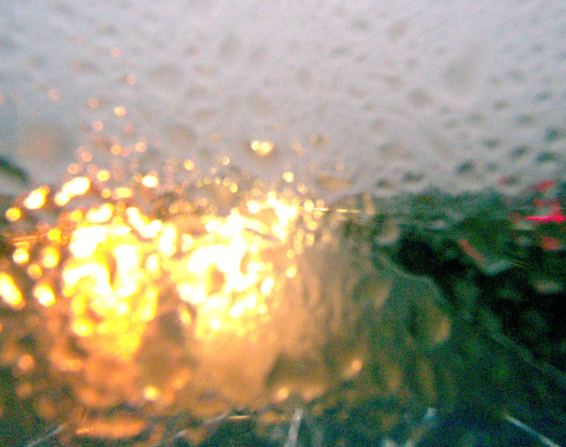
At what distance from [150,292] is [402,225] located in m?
10.0

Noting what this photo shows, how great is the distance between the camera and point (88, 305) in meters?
7.48

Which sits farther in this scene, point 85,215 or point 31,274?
point 85,215

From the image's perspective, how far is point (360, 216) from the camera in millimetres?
24217

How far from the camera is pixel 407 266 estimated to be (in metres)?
10.1

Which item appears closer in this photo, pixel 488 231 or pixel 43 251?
pixel 488 231

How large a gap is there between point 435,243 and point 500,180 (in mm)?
51078

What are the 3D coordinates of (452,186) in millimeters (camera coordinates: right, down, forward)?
(21292, -4642, 47955)

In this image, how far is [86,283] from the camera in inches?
388

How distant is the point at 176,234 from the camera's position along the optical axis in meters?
26.4

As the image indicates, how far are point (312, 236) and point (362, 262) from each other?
219 inches

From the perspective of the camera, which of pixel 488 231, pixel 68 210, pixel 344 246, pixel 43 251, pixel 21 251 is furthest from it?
pixel 68 210

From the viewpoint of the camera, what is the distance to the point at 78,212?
263ft

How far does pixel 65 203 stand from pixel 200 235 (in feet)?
214

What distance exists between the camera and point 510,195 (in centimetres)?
5237

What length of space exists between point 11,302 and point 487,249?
9.69m

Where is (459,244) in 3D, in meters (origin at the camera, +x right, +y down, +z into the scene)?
(4.38, 0.50, 9.51)

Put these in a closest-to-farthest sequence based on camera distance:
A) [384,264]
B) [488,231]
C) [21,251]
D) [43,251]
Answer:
[488,231], [384,264], [21,251], [43,251]

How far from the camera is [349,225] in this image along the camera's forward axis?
95.3ft

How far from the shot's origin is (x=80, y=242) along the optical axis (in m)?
24.5

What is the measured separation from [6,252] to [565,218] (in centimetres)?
2247

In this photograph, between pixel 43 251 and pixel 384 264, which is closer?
pixel 384 264

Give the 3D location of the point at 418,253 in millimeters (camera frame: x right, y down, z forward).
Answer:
(4349, 926, 12318)
